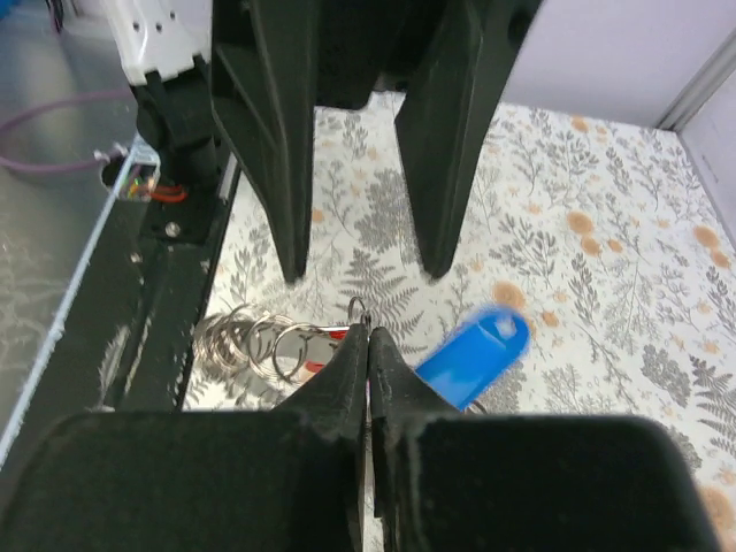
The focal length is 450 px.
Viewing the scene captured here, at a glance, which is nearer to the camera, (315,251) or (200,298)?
(200,298)

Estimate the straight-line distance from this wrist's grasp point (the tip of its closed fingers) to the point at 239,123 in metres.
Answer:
0.087

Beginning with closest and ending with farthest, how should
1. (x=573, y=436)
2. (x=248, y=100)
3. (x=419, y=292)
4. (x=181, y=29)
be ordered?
(x=573, y=436) < (x=248, y=100) < (x=181, y=29) < (x=419, y=292)

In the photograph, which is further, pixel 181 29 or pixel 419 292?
pixel 419 292

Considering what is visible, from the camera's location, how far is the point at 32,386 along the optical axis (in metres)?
0.393

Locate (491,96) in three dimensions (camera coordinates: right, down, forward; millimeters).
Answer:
(37, -57, 138)

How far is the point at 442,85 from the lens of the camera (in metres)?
0.149

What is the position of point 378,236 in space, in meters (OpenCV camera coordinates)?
(0.008, -0.055, 0.550)

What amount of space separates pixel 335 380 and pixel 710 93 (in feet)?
3.052

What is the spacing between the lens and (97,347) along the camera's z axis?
16.51 inches

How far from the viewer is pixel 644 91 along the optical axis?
77.7 cm

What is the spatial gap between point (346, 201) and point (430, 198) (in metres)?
0.425

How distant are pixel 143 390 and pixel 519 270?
1.423 feet

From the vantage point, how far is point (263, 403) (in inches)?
16.53

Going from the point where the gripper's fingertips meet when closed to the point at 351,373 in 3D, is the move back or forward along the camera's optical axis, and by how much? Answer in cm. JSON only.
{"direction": "back", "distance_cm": 4.9}

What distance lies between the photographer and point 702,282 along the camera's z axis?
1.972 feet

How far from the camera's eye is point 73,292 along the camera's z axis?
445mm

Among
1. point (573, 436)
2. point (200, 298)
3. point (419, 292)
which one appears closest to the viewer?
point (573, 436)

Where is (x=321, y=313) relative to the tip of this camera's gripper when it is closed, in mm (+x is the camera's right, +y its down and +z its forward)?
(-53, 16, 333)

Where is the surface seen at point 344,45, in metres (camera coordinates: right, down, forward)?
(-0.010, -0.082, 0.156)

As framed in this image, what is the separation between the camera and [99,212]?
1.638ft

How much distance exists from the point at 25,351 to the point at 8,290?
0.238 feet

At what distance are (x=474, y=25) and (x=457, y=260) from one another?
428 mm

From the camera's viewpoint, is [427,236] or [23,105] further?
[23,105]

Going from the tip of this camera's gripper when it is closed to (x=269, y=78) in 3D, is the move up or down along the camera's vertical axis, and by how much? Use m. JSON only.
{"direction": "up", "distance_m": 0.072}

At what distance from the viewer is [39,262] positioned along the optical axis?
455mm

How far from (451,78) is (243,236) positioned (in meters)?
0.413
